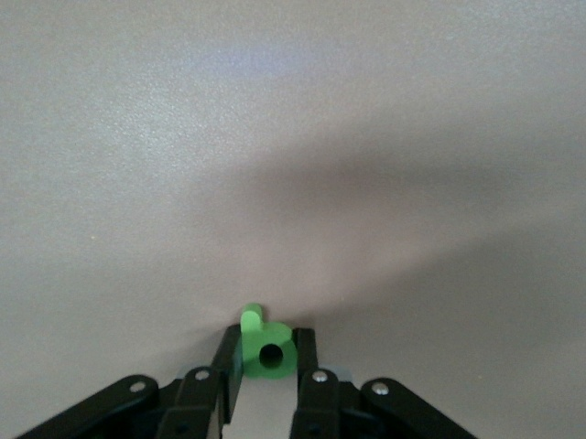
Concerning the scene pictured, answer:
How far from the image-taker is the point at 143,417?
0.340 feet

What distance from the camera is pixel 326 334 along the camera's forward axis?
0.16 meters

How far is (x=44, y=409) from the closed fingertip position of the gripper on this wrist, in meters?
0.12

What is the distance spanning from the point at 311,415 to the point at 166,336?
0.304 ft

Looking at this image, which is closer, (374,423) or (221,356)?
(374,423)

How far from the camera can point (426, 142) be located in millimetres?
140

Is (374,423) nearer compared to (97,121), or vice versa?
(374,423)

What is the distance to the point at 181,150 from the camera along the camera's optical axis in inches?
5.65

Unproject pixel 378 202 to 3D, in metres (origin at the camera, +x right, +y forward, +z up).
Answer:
(0.034, 0.145, 0.007)

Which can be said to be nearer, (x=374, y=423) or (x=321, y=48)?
(x=374, y=423)

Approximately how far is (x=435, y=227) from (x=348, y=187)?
4.0 cm

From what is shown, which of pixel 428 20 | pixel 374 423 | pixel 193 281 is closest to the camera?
pixel 374 423

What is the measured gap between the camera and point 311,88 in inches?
5.40

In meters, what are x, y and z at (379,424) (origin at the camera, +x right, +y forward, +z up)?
(0.024, 0.102, -0.059)

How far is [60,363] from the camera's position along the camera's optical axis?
6.47 inches

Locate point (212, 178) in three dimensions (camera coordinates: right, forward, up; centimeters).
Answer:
(-3.4, 14.5, 1.7)

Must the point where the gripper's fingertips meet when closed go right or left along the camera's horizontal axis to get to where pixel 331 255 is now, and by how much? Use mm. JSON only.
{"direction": "right", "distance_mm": 26}

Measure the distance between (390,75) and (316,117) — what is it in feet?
0.11

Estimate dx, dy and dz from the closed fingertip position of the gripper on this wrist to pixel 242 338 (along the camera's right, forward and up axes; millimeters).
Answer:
(-12, -14, 10)

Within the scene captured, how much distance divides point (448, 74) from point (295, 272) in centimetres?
9.9

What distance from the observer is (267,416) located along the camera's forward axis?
16.6 centimetres

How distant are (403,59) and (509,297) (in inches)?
4.27

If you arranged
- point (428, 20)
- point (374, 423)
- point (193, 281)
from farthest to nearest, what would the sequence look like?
point (193, 281)
point (428, 20)
point (374, 423)

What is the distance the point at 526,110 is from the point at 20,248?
0.715 feet

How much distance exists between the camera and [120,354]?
16.2cm

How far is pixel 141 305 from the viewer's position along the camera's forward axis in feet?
0.52

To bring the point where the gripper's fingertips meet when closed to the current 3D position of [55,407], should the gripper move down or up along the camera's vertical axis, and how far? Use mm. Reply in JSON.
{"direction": "down", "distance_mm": 30}
